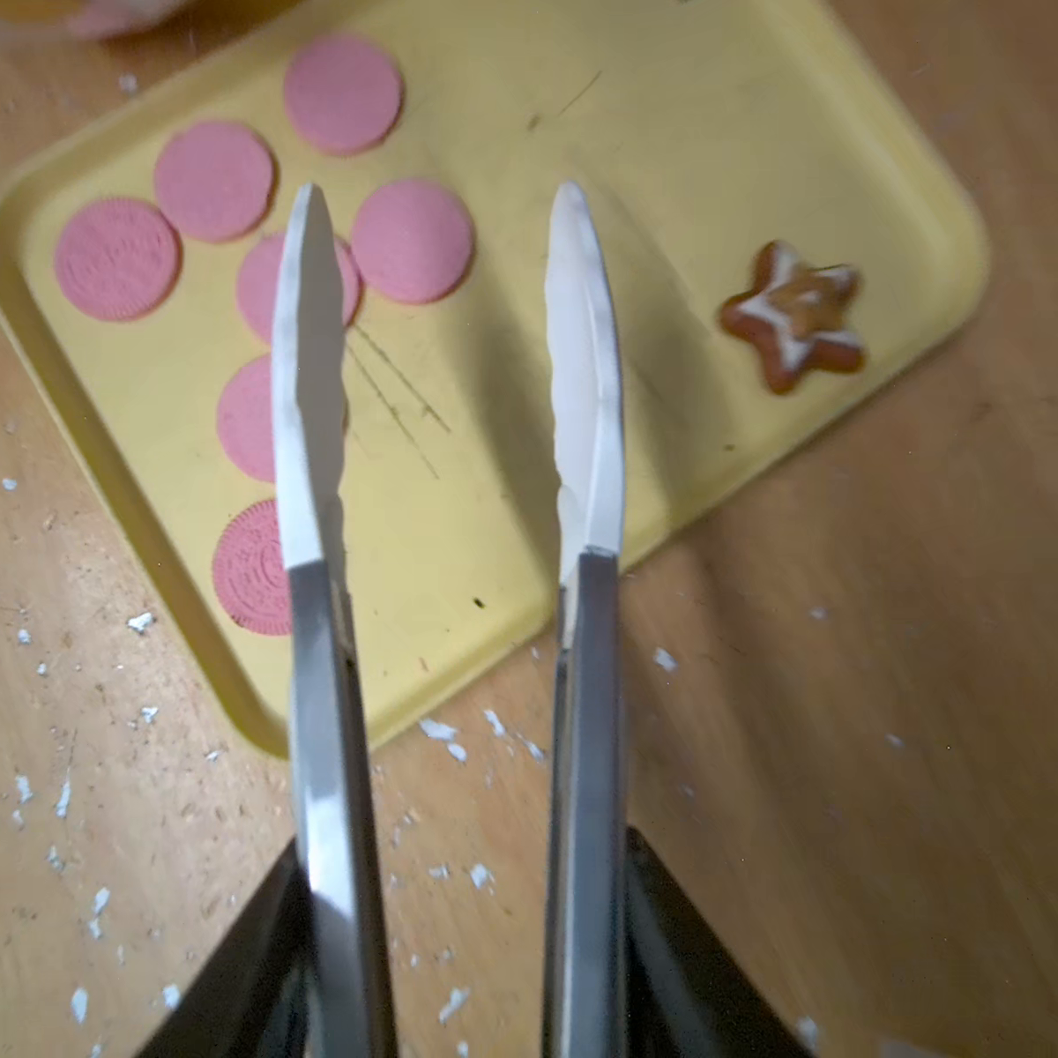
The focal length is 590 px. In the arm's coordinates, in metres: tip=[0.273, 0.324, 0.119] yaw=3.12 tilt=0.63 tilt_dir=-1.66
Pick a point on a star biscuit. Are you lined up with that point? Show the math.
Star biscuit: pixel (796, 310)
Going straight down, the gripper lands at: (439, 740)
Offset right in the picture ≈ 0.119 m
Offset up in the picture ≈ 0.135 m
Picture right, in the arm's axes = (cos(yaw), sin(yaw)) = (cos(3.12), sin(3.12)) = (-1.000, 0.022)
Picture up, in the arm's axes = (-sin(yaw), cos(yaw)) = (-0.022, -1.000)
Move = offset right × picture right + offset up × picture up = 0.119 × (-1.000, 0.022) + 0.135 × (-0.022, -1.000) = (-0.122, -0.132) m
Goal = tip + move = (0.273, 0.324) + (-0.122, -0.132) = (0.151, 0.192) m
Length of the move = √((-0.122)² + (-0.132)²) = 0.180 m
Lined up (within 0.02 m)? 0.180 ≥ 0.02, so no
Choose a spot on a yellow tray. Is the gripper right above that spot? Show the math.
Yellow tray: pixel (693, 110)
Going straight down, the gripper lands at: (439, 740)
Offset right in the picture ≈ 0.092 m
Offset up in the picture ≈ 0.215 m
Picture right, in the arm's axes = (cos(yaw), sin(yaw)) = (cos(3.12), sin(3.12)) = (-1.000, 0.022)
Picture up, in the arm's axes = (-sin(yaw), cos(yaw)) = (-0.022, -1.000)
Move = offset right × picture right + offset up × picture up = 0.092 × (-1.000, 0.022) + 0.215 × (-0.022, -1.000) = (-0.097, -0.213) m
Goal = tip + move = (0.273, 0.324) + (-0.097, -0.213) = (0.176, 0.111) m
Length of the move = √((-0.097)² + (-0.213)²) = 0.234 m
Lined up (within 0.02 m)? 0.234 ≥ 0.02, so no
